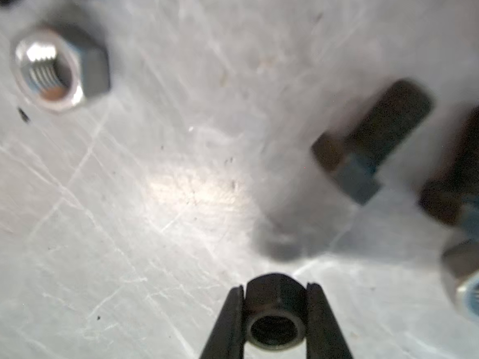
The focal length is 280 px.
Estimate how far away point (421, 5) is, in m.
0.078
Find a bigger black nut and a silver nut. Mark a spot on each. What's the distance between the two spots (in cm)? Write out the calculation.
Bigger black nut: at (274, 302), depth ≈ 8.3 cm
Silver nut: at (61, 63), depth ≈ 8.6 cm
Difference across the image ≈ 9.5 cm
Depth difference = 8.6 − 8.3 = 0.3 cm
Total distance = √(difference across the image² + depth difference²) = √(9.5² + 0.3²) = 9.5 cm
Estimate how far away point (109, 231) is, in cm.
11.7
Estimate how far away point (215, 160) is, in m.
0.100
